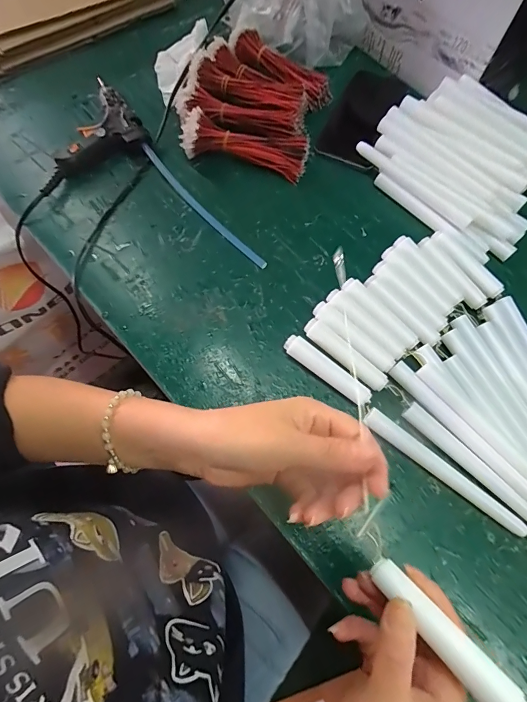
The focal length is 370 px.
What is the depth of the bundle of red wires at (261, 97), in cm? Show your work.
Edge pixels: (177, 94), (309, 141)
Physical size ≈ 17.1 cm
Size in the image = sqrt((309 - 177)^2 + (141 - 94)^2) = 140 px
Distance from the camera = focal length * physical size / size in the image = 370 * 17.1 / 140 = 45.2 cm
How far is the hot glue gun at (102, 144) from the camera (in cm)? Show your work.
Edge pixels: (106, 83), (44, 197)
Physical size ≈ 15.0 cm
Size in the image = sqrt((106 - 44)^2 + (197 - 83)^2) = 130 px
Distance from the camera = focal length * physical size / size in the image = 370 * 15.0 / 130 = 42.7 cm
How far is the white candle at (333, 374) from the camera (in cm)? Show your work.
Edge pixels: (287, 340), (369, 403)
Physical size ≈ 9.4 cm
Size in the image = sqrt((369 - 287)^2 + (403 - 340)^2) = 103 px
Distance from the camera = focal length * physical size / size in the image = 370 * 9.4 / 103 = 33.8 cm
